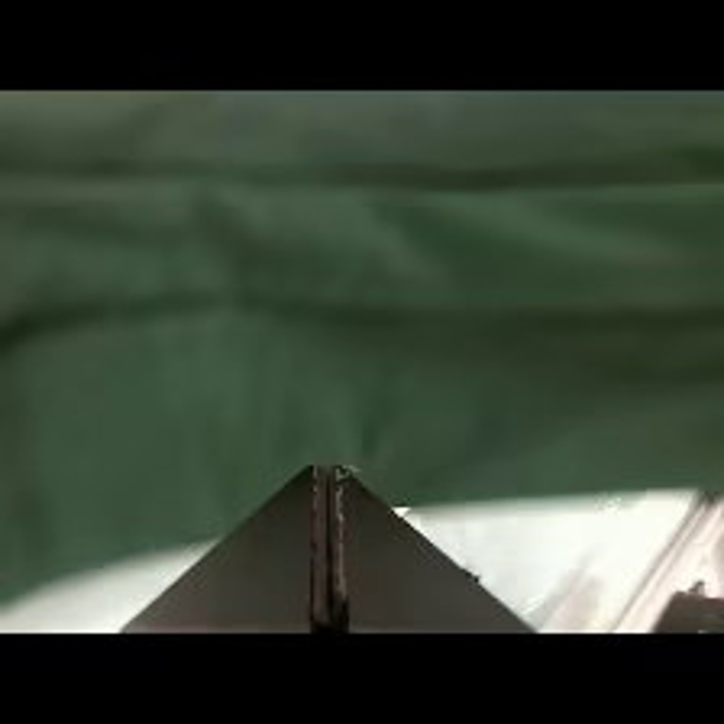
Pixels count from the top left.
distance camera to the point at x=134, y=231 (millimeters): 270
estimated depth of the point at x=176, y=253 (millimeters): 281
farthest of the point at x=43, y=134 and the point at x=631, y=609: point at x=631, y=609
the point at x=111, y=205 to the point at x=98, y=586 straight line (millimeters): 131
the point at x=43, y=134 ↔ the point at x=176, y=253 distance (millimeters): 59
